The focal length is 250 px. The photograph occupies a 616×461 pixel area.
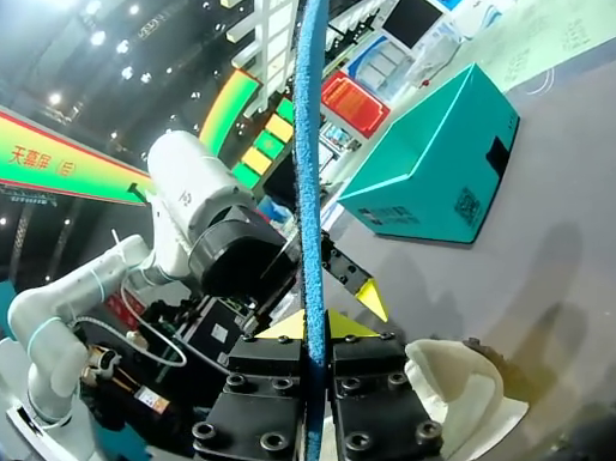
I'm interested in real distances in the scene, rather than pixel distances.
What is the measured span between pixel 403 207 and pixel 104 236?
26.376ft

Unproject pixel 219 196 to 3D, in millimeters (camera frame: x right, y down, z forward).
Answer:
(-95, -36, 262)

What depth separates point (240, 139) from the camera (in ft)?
23.753

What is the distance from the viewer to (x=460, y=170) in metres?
0.297

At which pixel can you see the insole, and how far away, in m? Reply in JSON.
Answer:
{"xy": [312, 182], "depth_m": 0.078}

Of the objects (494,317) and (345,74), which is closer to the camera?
(494,317)

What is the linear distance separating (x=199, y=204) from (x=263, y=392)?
228mm

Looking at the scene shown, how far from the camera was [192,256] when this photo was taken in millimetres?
198

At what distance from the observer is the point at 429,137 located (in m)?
0.592

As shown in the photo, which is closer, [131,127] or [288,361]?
[288,361]

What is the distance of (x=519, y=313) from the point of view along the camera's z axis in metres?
0.175

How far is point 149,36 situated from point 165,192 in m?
6.063

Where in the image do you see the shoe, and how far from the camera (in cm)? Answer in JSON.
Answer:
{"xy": [463, 398], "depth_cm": 10.5}

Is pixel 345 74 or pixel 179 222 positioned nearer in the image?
pixel 179 222

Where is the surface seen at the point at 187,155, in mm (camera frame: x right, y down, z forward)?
(-159, -97, 297)

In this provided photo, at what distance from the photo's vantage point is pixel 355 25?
6518 mm

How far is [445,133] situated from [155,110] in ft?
22.804

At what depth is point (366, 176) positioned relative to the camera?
0.657 m

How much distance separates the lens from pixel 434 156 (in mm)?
289
